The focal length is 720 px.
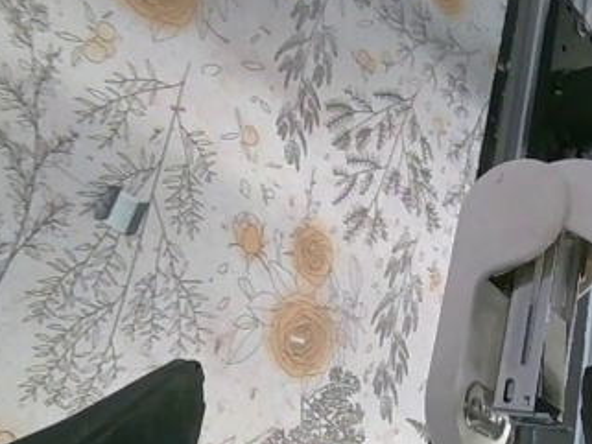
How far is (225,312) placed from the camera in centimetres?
32.2

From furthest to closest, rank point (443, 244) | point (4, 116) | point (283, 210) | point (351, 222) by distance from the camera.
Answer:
1. point (443, 244)
2. point (351, 222)
3. point (283, 210)
4. point (4, 116)

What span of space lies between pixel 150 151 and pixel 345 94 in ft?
0.413

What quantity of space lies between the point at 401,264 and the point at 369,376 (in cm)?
6.8

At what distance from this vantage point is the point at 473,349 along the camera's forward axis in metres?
0.148

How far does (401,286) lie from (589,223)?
26.5 cm

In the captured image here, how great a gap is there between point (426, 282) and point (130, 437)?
32.0 centimetres

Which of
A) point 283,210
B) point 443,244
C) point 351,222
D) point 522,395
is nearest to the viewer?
point 522,395

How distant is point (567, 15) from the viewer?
0.562 meters

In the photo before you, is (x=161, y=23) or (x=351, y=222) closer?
(x=161, y=23)

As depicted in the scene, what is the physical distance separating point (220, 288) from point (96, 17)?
0.120 m

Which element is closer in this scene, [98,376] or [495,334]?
[495,334]

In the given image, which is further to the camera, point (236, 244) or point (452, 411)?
point (236, 244)

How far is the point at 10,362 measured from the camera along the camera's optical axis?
262 mm

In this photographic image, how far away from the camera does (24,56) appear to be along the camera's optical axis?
284 mm

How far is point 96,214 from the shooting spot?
29.1 cm

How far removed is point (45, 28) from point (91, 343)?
0.392 feet

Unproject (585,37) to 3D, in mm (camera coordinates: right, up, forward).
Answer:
(240, 154, 580)

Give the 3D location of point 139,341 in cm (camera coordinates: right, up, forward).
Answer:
(-6.1, -4.8, 29.3)

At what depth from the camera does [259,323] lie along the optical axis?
333mm

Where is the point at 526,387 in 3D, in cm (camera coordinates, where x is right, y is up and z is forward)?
(4.6, -3.3, 13.7)

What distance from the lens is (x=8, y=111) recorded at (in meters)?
0.277

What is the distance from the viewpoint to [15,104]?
0.914ft
